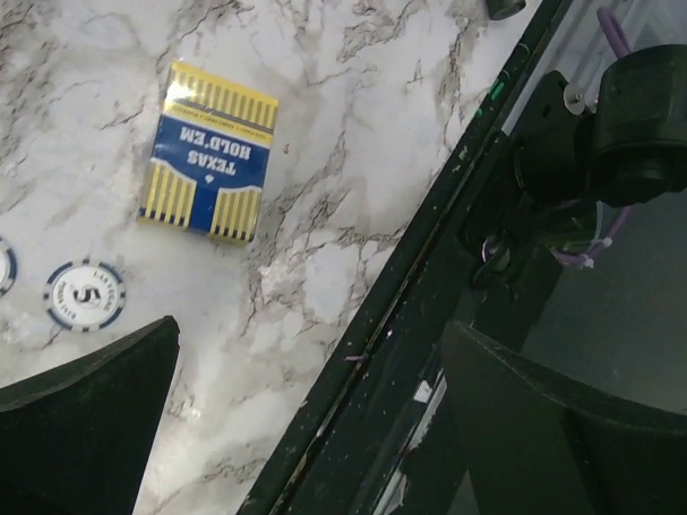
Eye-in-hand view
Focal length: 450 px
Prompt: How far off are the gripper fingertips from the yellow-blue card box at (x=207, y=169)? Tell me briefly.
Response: The fingertips are 14.7 cm from the yellow-blue card box.

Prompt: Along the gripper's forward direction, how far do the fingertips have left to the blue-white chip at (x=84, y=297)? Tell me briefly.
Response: I'd say 6.6 cm.

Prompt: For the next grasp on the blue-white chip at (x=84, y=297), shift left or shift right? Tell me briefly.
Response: Left, as far as I can tell.

